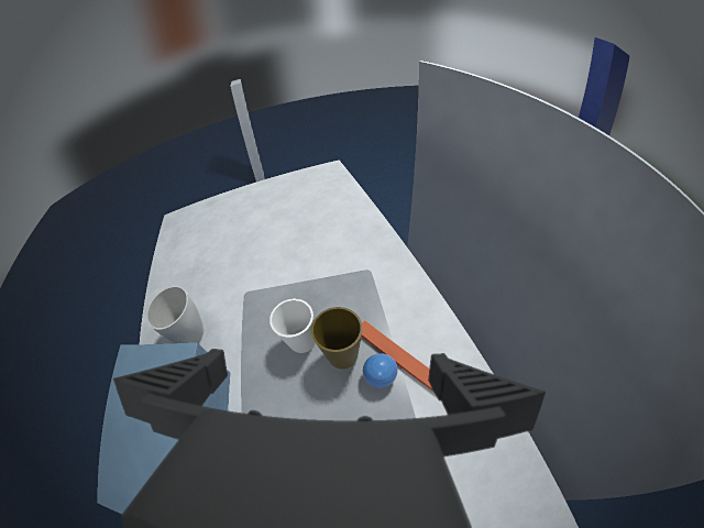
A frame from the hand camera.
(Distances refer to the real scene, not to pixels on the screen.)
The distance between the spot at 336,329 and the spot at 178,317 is 32 centimeters.
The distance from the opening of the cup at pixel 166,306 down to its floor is 9 centimeters.
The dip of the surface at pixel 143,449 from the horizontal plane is 0°.
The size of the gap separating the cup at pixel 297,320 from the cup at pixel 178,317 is 15 centimeters.
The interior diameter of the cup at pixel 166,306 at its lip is 9 centimeters.
